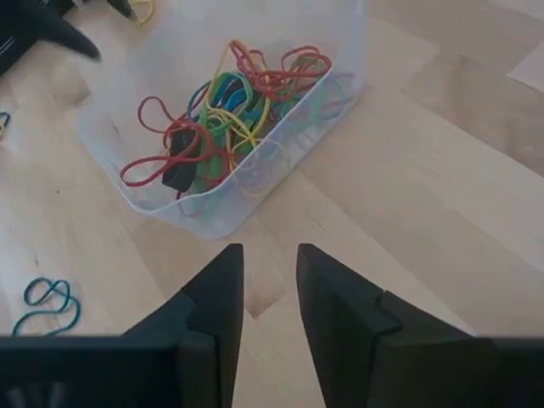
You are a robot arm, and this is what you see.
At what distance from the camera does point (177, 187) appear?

Estimated at 28.9 centimetres.

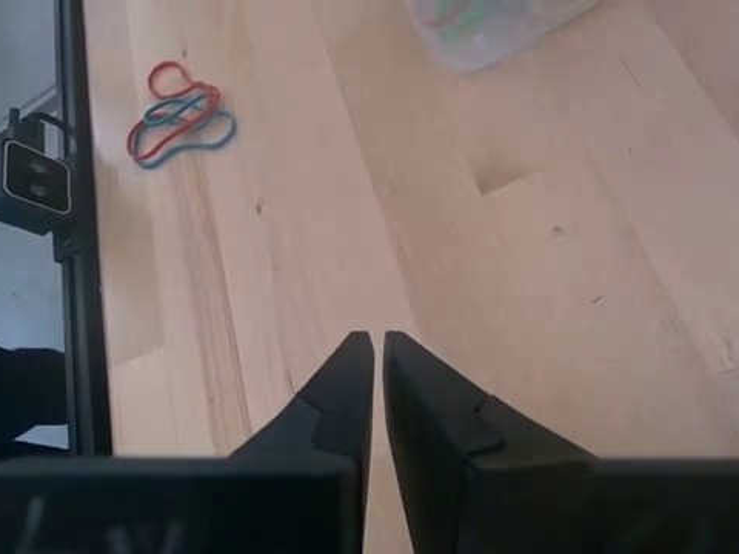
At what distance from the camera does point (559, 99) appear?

Estimated at 22.9 centimetres.

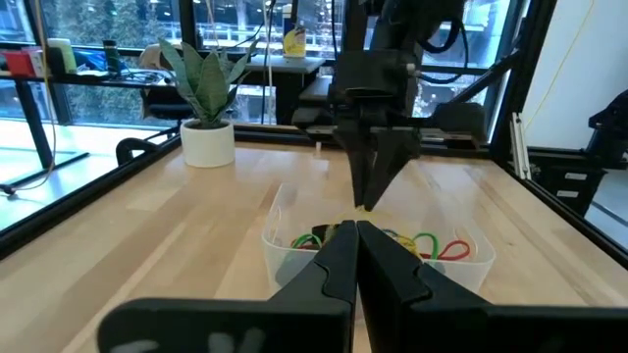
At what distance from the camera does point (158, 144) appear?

Estimated at 63.9 centimetres.

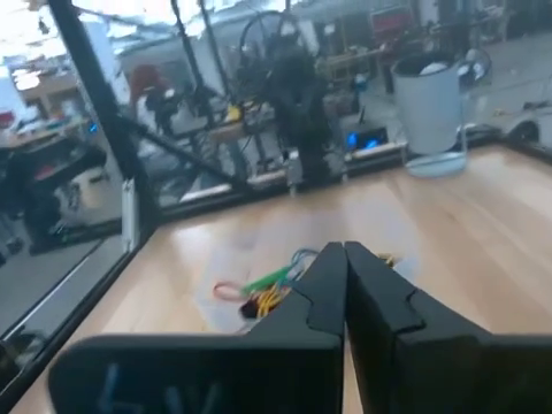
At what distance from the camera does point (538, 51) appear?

Estimated at 312.7 centimetres.

